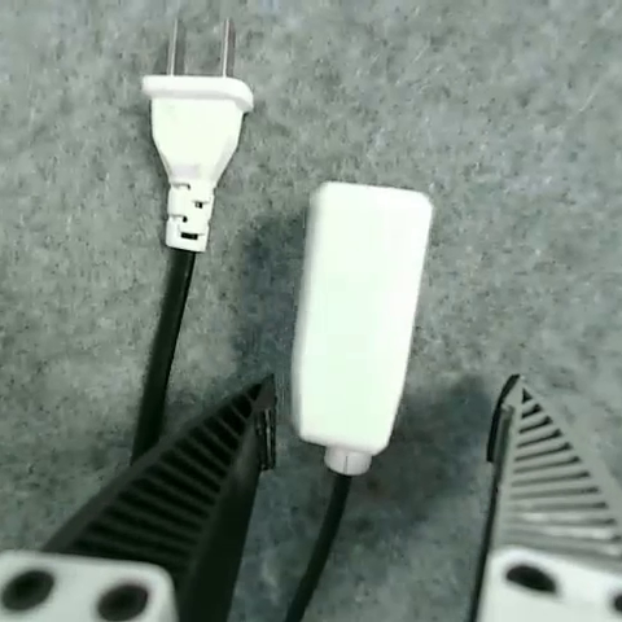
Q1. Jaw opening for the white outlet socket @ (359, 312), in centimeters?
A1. 2.2 cm

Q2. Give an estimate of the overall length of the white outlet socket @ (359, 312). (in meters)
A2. 0.050 m

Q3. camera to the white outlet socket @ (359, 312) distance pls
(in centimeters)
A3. 10.9 cm

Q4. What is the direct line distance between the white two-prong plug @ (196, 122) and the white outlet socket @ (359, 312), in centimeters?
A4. 6.2 cm

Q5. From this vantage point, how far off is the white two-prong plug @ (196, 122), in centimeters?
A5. 13.5 cm

